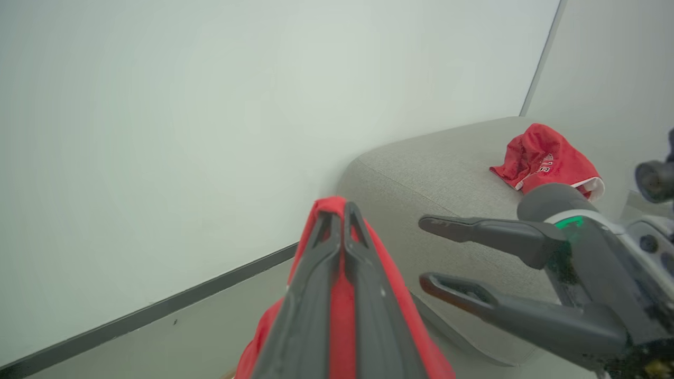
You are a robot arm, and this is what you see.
Question: Estimate how far the spot at (523, 74) lies from the grey seat at (437, 174) in the physical scene. I need it in cm.
Answer: ~109.5 cm

Question: Which is nearest the camera out of the spot at (523, 74) and the grey seat at (437, 174)?
Answer: the grey seat at (437, 174)

Question: The spot at (202, 261): more than 80 cm from the lens or not? Return a boolean.
Answer: false

Question: Judging by depth only, is the spot at (209, 266) nearer to the viewer than the spot at (153, 85)? Return a boolean.
Answer: false

Question: Please tell me the depth of the spot at (115, 340) as seen from the camera. I need it in cm.
Answer: ~52.2 cm

